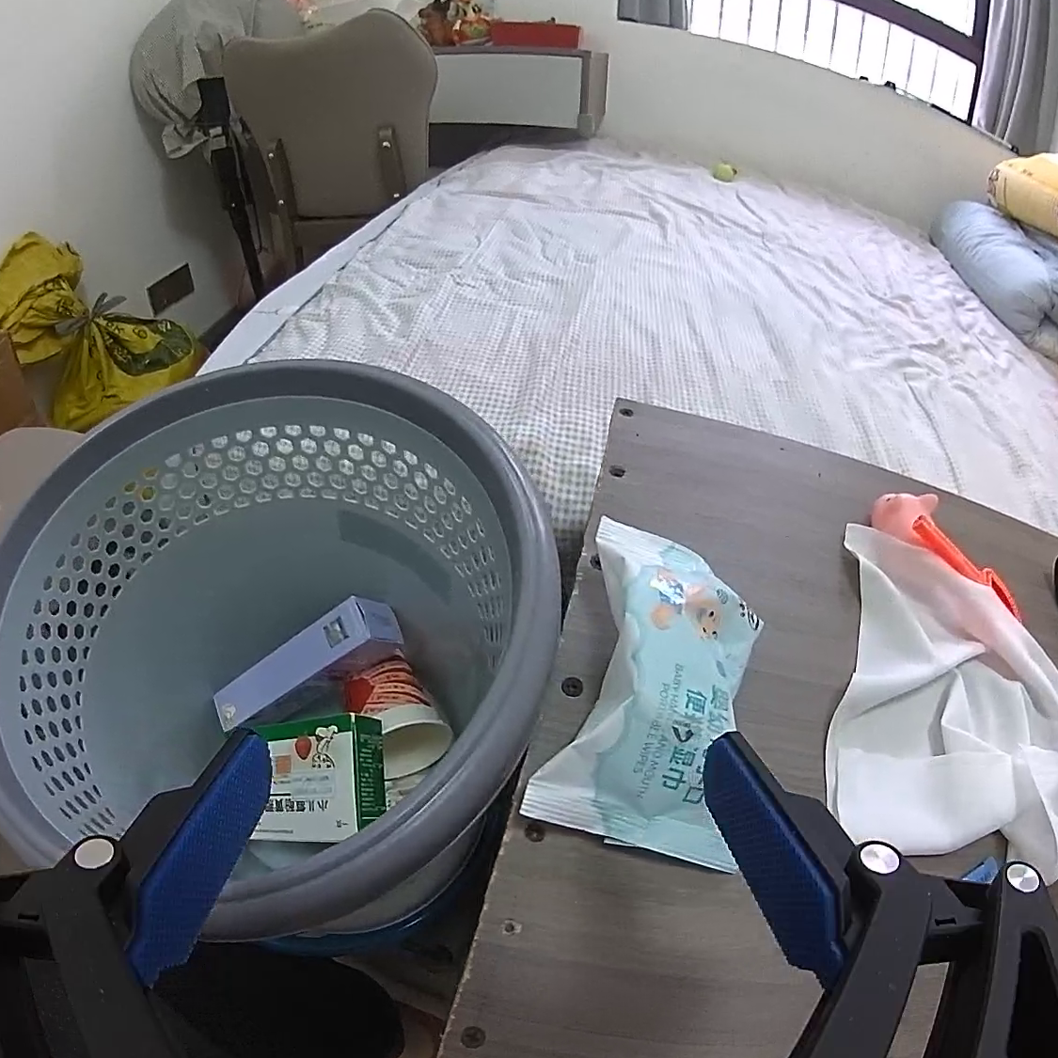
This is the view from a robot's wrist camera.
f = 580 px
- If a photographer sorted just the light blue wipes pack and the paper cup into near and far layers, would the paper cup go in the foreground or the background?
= the background
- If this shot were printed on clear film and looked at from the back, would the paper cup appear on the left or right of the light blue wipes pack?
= right
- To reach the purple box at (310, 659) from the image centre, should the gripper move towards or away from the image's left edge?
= towards
